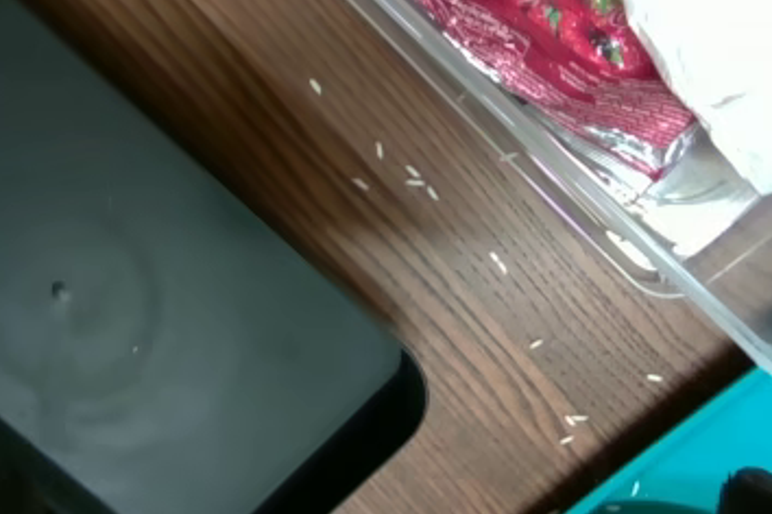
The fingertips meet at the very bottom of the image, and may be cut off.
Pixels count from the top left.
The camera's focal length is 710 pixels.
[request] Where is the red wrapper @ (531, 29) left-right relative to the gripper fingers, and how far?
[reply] 50 mm to the right
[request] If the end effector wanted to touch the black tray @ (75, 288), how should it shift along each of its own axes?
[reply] 126 mm to the left, 73 mm down and 184 mm forward
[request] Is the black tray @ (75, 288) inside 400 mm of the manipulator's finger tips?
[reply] yes
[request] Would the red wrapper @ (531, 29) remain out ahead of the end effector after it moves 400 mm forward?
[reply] no
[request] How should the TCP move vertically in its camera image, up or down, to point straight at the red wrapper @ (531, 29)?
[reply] up
